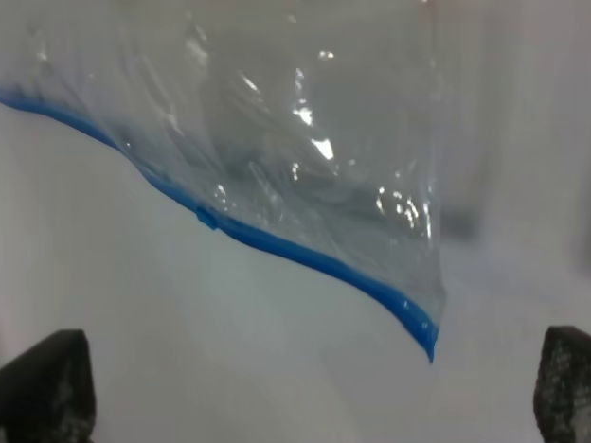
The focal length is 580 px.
**Question:** What's the camera depth reading for point (x=510, y=210)? Use cm.
**Answer:** 16.3 cm

**Question:** How far is point (x=458, y=144) located from point (x=106, y=91)? Use cm.
**Answer:** 18.3 cm

**Question:** From the camera's point of view, how much farther is point (x=408, y=170) than point (x=582, y=379)? Use cm.
**Answer:** 7.3 cm

**Question:** Looking at this photo, what's the depth of point (x=106, y=91)? Use cm.
**Answer:** 28.1 cm

**Question:** So which is further, point (x=96, y=368) or point (x=474, y=44)?
**Answer:** Point (x=96, y=368)

**Question:** Distance between point (x=408, y=170) and point (x=96, y=368) please
Use cm.
**Answer:** 28.3 cm

**Question:** Estimate depth: point (x=458, y=144). Use cm.
**Answer:** 16.8 cm

